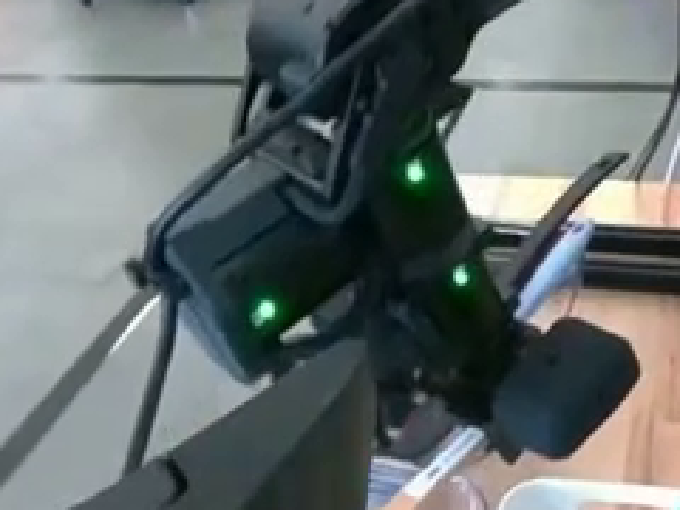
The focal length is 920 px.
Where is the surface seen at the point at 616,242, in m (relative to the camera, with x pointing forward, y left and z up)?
(0.810, -0.252, 0.011)

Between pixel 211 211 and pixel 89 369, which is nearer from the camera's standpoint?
pixel 211 211

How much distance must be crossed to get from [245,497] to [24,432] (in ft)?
7.329

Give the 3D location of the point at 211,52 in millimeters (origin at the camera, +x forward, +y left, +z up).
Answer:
(3830, 505, 826)

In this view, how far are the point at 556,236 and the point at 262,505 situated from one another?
63.3 cm

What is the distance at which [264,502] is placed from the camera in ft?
0.235

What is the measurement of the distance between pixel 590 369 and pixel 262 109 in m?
0.180

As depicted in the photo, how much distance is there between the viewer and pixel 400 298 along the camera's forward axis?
409 mm

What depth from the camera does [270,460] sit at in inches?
3.01

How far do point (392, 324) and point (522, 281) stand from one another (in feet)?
0.869

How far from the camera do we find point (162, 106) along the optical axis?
3.479 meters

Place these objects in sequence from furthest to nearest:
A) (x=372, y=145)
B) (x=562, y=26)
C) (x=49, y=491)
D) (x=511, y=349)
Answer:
(x=562, y=26)
(x=49, y=491)
(x=511, y=349)
(x=372, y=145)

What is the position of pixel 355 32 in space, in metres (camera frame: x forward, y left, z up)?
(0.345, -0.007, 0.084)

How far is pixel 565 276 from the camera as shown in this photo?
653mm

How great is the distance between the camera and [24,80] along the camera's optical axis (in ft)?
12.802

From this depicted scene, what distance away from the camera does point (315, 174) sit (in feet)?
1.195

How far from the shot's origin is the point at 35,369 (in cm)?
235.0

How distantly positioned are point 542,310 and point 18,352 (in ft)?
6.268

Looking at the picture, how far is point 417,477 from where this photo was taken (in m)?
0.573

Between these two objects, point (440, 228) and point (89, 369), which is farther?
point (89, 369)

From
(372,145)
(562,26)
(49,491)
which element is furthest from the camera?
(562,26)

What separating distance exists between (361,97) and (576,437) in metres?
0.177
